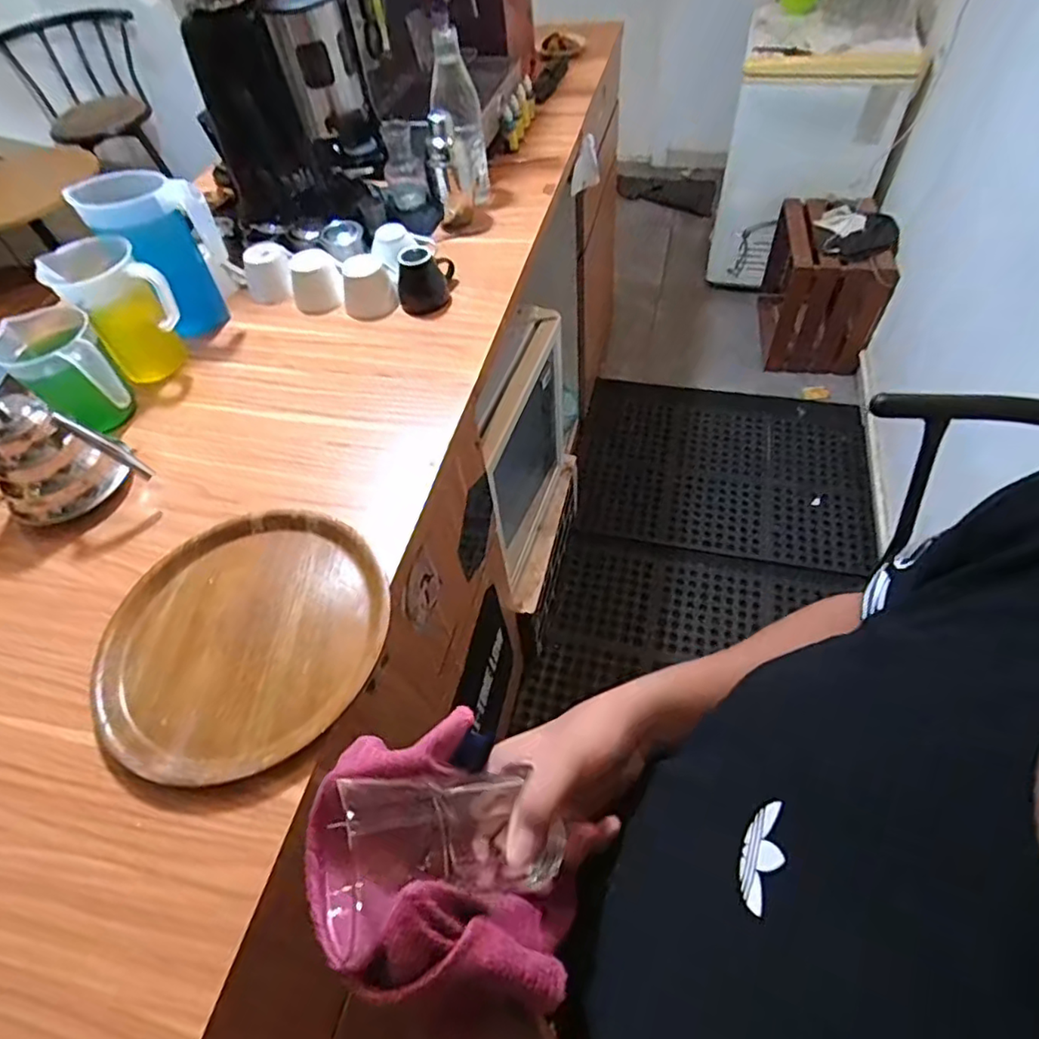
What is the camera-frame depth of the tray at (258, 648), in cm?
62.0
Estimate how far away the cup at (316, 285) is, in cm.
97.0
